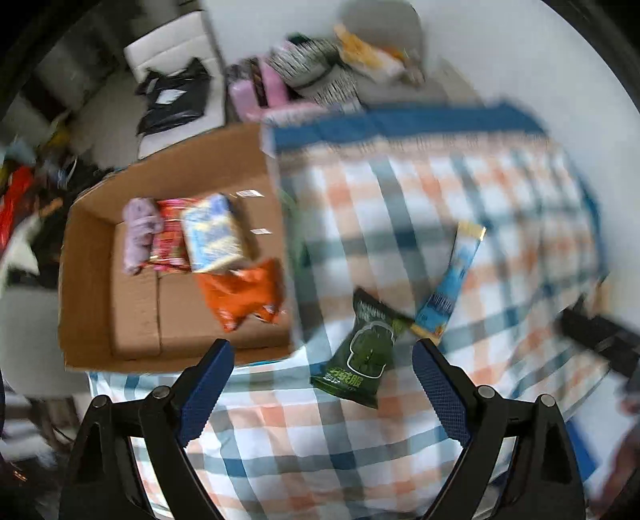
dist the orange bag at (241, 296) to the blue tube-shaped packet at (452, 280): 10.2 inches.
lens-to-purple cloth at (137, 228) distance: 10.8 inches.
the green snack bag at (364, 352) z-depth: 9.9 inches.
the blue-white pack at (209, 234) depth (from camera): 10.6 inches.
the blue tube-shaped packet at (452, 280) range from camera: 11.4 inches.
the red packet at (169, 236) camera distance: 11.6 inches.
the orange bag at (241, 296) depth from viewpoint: 10.1 inches.
